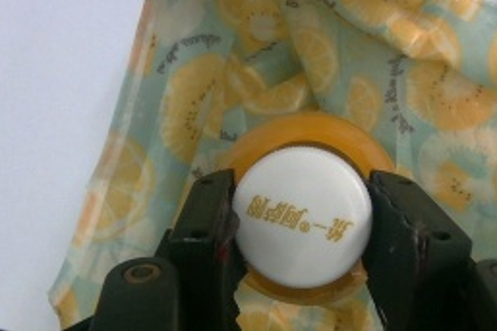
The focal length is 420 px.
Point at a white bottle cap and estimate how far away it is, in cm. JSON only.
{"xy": [300, 206], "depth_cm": 9.5}
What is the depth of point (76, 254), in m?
0.18
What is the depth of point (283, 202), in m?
0.10
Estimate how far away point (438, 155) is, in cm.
20.9
